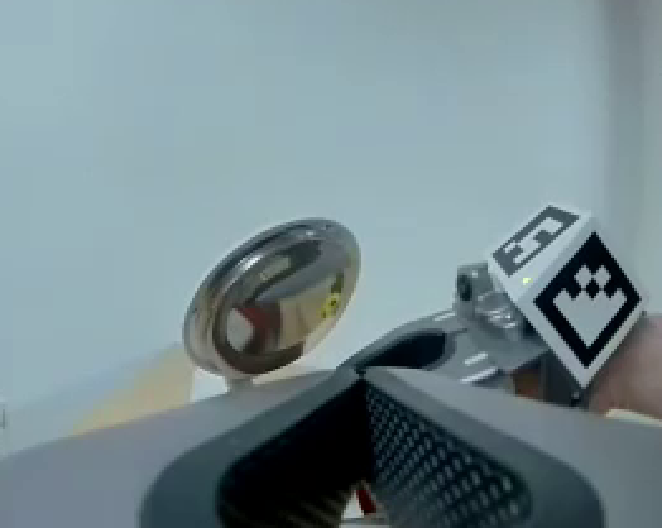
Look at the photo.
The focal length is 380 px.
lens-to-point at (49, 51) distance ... 84.7 centimeters
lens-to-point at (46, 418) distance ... 101.9 centimeters
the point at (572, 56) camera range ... 94.5 centimeters
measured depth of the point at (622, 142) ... 100.0 centimeters
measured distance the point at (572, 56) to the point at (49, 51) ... 160.2 centimeters
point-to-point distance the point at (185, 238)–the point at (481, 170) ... 81.2 centimeters
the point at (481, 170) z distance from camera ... 98.0 centimeters
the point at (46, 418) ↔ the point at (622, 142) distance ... 198.4 centimeters
